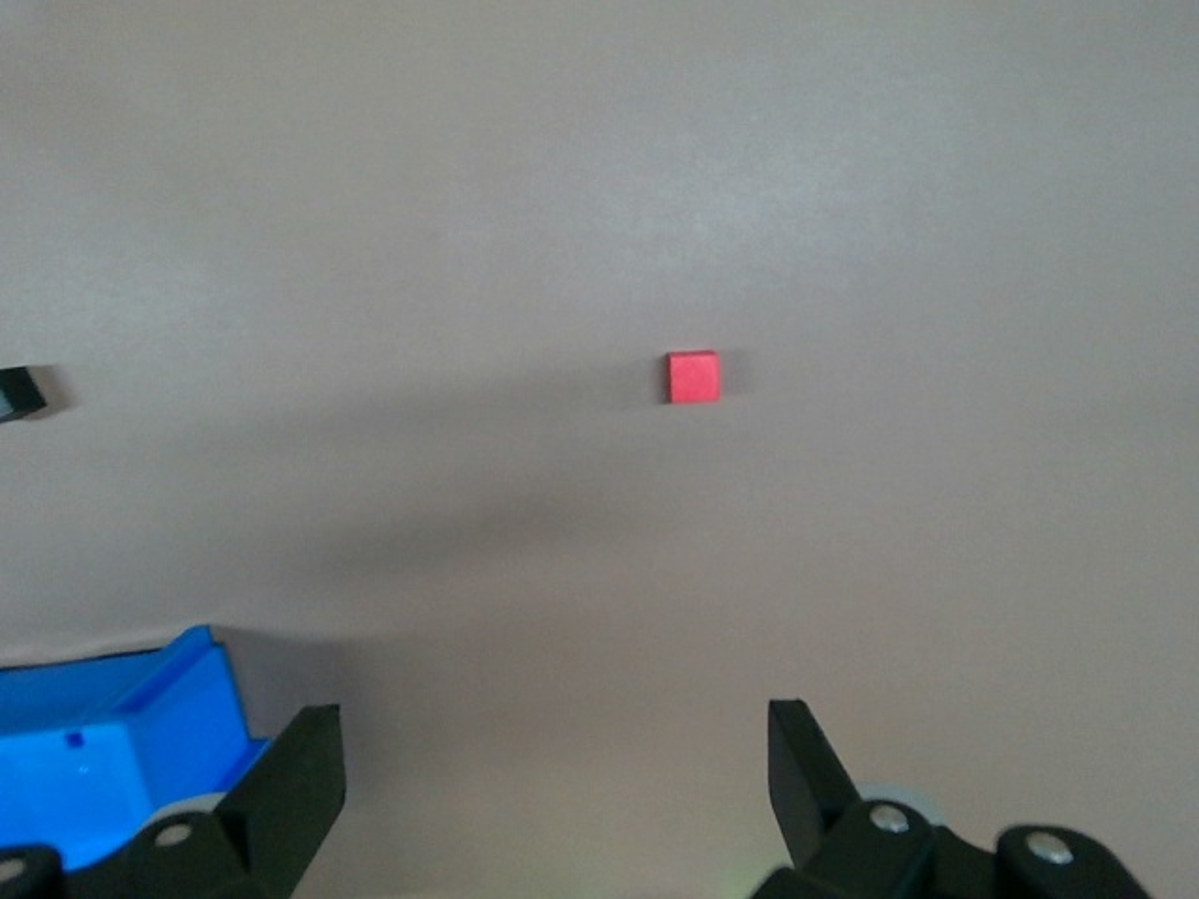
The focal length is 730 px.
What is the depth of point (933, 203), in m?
0.526
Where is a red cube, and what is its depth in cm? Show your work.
Location: (694, 373)
Opposite edges: (667, 377), (718, 377)
Apparent size = 718 - 667 = 51 px
Real size ≈ 3.7 cm
Depth = focal length × real size / apparent size = 730 × 3.7 / 51 = 53.0 cm
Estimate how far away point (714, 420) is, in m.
0.569
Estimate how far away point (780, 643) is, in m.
0.611
